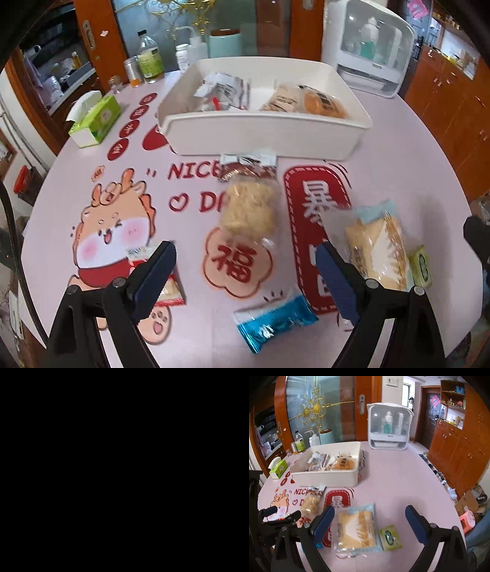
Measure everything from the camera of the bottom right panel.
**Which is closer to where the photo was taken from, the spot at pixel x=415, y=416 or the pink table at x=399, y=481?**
pink table at x=399, y=481

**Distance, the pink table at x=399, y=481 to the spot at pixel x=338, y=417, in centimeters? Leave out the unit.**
63.1

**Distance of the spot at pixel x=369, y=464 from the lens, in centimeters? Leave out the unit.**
44.7

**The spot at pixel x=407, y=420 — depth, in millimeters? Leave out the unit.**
420

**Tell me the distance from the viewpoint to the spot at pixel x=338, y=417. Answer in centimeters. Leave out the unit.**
55.2

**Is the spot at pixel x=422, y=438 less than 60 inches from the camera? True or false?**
false

